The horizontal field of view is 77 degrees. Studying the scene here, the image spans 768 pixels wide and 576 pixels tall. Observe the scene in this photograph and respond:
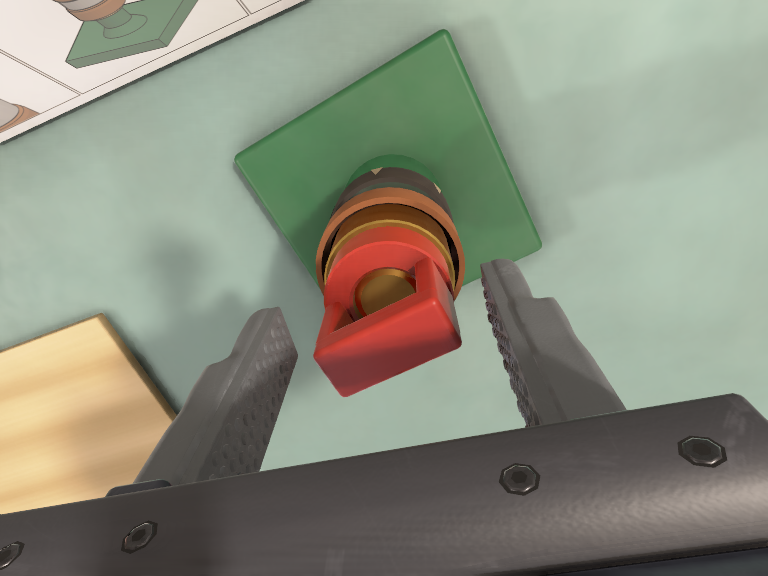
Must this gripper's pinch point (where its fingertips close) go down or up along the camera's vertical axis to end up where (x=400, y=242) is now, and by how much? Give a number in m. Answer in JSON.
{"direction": "up", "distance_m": 0.022}

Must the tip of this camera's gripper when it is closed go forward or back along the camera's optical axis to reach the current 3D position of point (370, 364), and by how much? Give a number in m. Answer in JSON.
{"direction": "back", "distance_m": 0.019}

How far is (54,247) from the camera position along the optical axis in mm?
305

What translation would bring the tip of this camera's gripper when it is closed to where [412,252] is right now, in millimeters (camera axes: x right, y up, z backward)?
(9, 19, 2)

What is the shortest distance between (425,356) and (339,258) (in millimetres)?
46

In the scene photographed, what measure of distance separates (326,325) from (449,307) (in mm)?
38

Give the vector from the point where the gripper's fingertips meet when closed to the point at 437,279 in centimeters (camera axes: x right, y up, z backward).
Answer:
(1.6, 1.0, 1.1)

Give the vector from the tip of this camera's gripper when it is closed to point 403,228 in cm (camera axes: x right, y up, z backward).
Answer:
(0.7, 2.8, -1.0)

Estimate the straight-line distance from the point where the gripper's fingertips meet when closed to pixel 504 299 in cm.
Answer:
4.5

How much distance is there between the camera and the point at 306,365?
1.110 feet

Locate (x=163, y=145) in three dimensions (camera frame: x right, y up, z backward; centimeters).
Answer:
(-12.6, 8.1, -27.5)

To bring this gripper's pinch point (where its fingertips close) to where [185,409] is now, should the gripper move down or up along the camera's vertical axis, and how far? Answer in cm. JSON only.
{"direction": "down", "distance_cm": 2.1}

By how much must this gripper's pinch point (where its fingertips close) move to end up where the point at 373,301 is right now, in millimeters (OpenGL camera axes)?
(-4, 3, -9)

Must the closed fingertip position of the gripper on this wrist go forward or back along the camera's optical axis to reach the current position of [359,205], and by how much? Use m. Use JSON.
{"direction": "forward", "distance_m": 0.020}

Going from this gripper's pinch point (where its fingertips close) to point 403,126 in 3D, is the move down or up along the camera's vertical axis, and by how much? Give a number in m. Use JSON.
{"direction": "up", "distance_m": 0.091}

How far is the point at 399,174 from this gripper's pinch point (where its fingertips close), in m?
0.078

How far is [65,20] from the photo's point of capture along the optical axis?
20.6cm

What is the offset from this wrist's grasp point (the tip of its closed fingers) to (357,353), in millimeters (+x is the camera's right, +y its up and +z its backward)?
(-8, -11, 21)

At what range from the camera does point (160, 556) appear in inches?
2.39

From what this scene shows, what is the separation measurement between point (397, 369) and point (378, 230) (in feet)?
0.165
